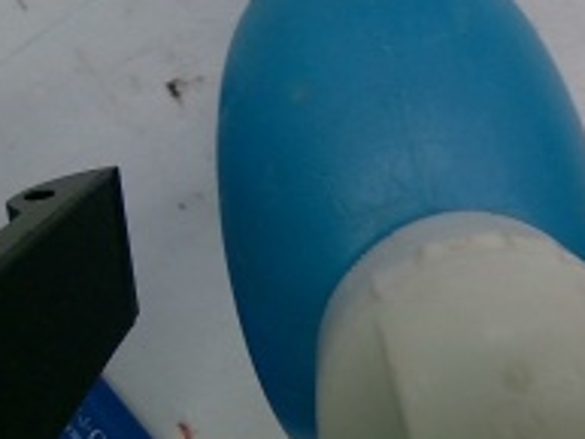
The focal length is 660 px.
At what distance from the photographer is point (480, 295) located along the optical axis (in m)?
0.06

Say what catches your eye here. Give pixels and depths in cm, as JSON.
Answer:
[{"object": "upright blue plastic bottle", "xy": [404, 165], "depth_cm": 7.2}]

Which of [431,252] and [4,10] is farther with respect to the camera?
[4,10]

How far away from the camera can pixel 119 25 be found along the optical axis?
0.23 m

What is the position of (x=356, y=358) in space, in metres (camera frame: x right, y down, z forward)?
(0.006, 0.013, 0.061)

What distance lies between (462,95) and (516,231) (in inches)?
0.78

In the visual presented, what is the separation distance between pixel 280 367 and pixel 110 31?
18.4 cm

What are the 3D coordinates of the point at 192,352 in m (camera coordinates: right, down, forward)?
(-0.037, 0.051, 0.263)

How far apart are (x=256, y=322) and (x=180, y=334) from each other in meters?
0.18

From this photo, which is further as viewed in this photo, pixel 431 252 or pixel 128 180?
pixel 128 180

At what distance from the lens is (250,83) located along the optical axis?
0.08 metres

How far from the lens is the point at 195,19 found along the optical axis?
232 mm

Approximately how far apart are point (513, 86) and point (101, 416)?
0.21 metres

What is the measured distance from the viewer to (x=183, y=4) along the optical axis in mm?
231

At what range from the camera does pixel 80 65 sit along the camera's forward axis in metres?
0.24

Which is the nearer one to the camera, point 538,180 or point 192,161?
point 538,180

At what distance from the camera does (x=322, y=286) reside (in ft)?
0.24

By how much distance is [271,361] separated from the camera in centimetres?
8.3
